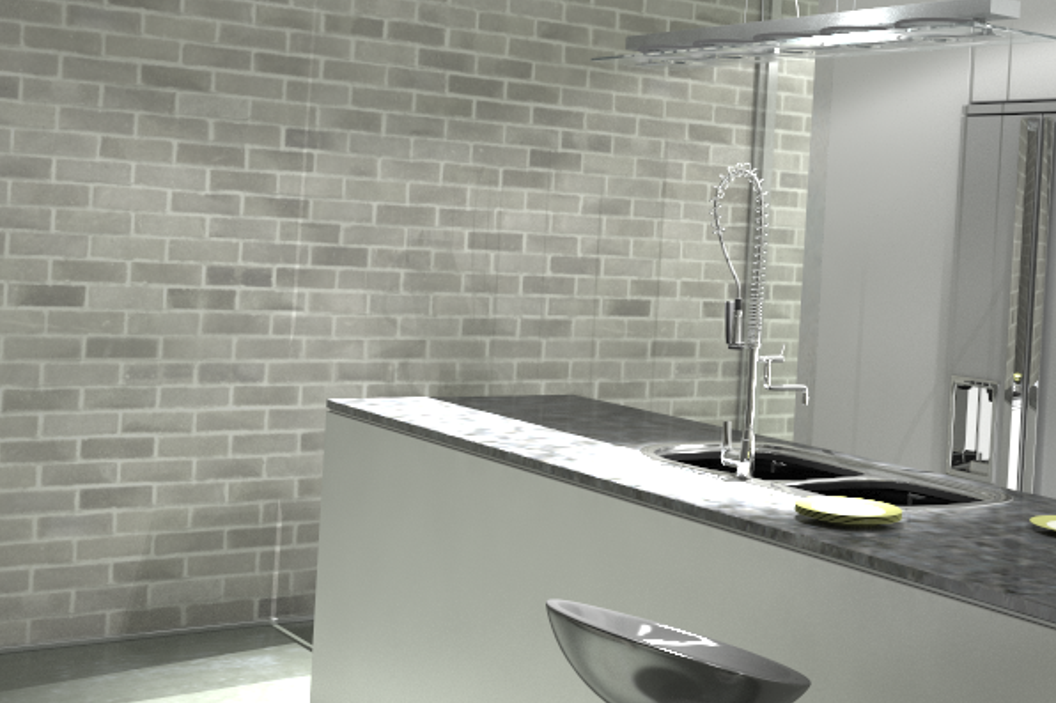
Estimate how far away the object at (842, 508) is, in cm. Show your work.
Endpoints: (795, 505), (902, 511)
Actual size ~ 21.8 cm
Size in the image = sqrt((902 - 795)**2 + (511 - 505)**2) = 107 px
Focal length ~ 1570 px
Depth = focal length * actual size / size in the image = 1570 * 21.8 / 107 = 319.9 cm
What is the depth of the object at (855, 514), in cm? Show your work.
Endpoints: (796, 514), (900, 517)
Actual size ~ 21.3 cm
Size in the image = sqrt((900 - 796)**2 + (517 - 514)**2) = 104 px
Depth = focal length * actual size / size in the image = 1570 * 21.3 / 104 = 321.5 cm
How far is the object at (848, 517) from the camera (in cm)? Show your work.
Endpoints: (795, 514), (900, 517)
Actual size ~ 21.4 cm
Size in the image = sqrt((900 - 795)**2 + (517 - 514)**2) = 105 px
Depth = focal length * actual size / size in the image = 1570 * 21.4 / 105 = 320.0 cm
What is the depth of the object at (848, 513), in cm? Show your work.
Endpoints: (795, 509), (900, 518)
Actual size ~ 21.5 cm
Size in the image = sqrt((900 - 795)**2 + (518 - 509)**2) = 105 px
Depth = focal length * actual size / size in the image = 1570 * 21.5 / 105 = 321.5 cm
